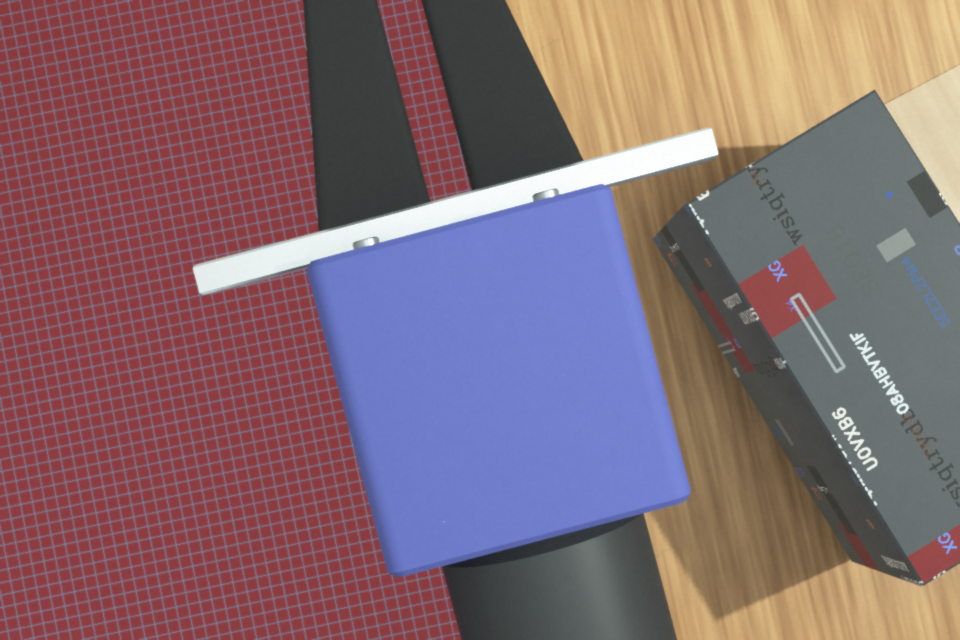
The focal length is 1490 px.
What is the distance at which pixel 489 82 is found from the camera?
28.6cm

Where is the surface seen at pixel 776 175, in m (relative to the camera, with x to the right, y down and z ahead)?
(0.086, -0.042, 0.432)

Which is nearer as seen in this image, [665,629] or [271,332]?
[665,629]

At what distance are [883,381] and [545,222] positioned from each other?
7.74 inches

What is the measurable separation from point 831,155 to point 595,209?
0.618 ft

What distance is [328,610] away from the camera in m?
1.415

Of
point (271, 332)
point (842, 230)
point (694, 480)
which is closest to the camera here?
point (842, 230)

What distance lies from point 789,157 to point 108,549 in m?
1.114

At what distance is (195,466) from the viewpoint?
142.5cm

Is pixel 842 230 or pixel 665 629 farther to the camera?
pixel 842 230

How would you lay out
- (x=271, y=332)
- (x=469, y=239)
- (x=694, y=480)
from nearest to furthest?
(x=469, y=239) < (x=694, y=480) < (x=271, y=332)

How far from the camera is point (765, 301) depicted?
430mm

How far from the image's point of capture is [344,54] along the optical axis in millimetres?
286

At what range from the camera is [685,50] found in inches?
20.47

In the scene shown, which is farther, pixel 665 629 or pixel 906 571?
pixel 906 571

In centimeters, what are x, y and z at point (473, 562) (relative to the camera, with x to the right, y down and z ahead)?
(-0.1, 4.5, 27.7)

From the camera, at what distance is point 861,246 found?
0.431 meters

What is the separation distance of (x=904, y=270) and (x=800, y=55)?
11.9cm

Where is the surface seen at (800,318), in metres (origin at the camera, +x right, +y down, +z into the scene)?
(0.093, 0.000, 0.429)

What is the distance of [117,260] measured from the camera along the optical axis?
4.721 feet

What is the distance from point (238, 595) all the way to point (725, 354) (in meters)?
0.994

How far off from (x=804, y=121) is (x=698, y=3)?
0.182 ft

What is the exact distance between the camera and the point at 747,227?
16.98 inches
